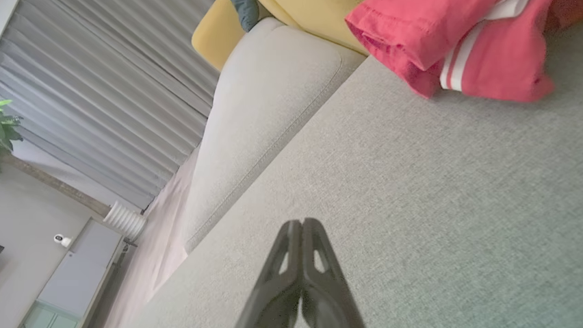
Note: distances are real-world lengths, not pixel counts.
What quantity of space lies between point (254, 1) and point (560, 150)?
242.7 cm

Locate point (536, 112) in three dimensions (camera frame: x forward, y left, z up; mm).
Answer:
(176, -129, 27)

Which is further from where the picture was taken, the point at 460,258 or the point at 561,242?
the point at 460,258

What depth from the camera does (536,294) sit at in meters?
0.13

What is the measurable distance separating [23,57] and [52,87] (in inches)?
13.57

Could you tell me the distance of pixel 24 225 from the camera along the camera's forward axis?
283.8 cm

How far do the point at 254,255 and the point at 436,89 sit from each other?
0.20 meters

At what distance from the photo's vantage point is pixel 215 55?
288.9 centimetres

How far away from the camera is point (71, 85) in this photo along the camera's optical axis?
360.6 centimetres

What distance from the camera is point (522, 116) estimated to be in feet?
0.59

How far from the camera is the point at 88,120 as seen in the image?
12.353 ft

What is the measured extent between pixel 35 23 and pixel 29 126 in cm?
105.1

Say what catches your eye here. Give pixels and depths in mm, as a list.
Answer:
- garment [476, 18]: 178 mm

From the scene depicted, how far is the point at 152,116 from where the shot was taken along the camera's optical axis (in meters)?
3.87

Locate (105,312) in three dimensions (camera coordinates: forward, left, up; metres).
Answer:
(2.614, 1.505, -1.198)

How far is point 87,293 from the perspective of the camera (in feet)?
8.11

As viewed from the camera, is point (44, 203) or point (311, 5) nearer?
point (311, 5)

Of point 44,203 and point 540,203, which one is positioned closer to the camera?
point 540,203
